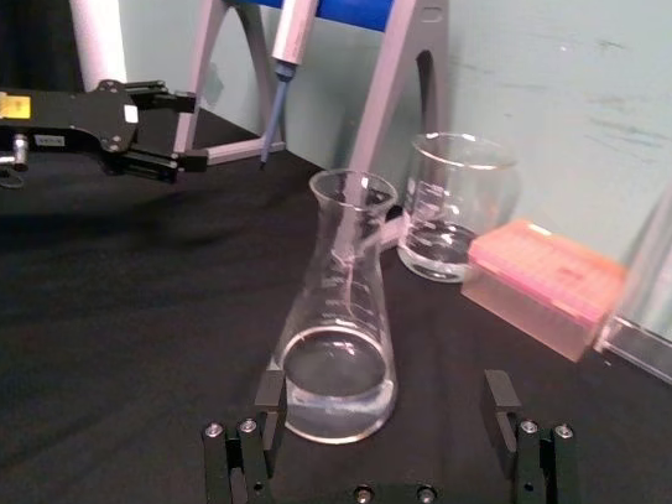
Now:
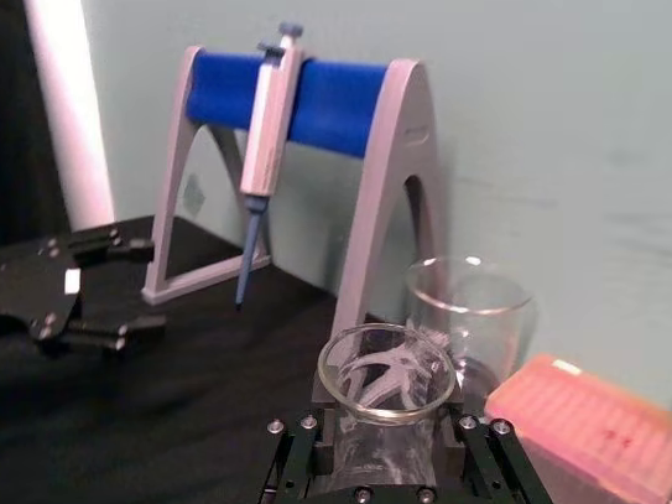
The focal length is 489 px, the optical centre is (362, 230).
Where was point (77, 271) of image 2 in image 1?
[134, 107]
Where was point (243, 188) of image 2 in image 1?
[274, 57]
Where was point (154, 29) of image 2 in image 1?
out of view
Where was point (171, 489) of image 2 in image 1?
[209, 292]
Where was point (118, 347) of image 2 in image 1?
[172, 166]
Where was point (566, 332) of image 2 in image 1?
[543, 203]
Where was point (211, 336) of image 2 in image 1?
[234, 197]
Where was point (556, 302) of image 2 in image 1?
[537, 177]
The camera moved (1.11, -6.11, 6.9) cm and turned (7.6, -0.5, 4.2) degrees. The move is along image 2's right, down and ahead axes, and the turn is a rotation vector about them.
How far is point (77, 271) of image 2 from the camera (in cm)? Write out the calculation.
Match in image 1: (134, 107)
Lens distortion: small
Corrected for the turn = (134, 107) rotated by (-7.6, 0.5, -4.2) degrees = (138, 191)
Disparity in y = 191 − 271 = -80 px
Pixels from centre = 191 − 230 = -39 px
Depth = (focal length × move down − pixels from centre × move ahead) ÷ disparity = (489 × (-6.11) − (-39) × 6.9) ÷ (-80) = (-2987.79 − (-269.1)) ÷ (-80) = -2718.69 ÷ (-80) = 34.0 cm
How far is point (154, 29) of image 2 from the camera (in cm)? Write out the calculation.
Match in image 1: out of view, so can't triangulate
Depth by eye ≈ 74.9 cm
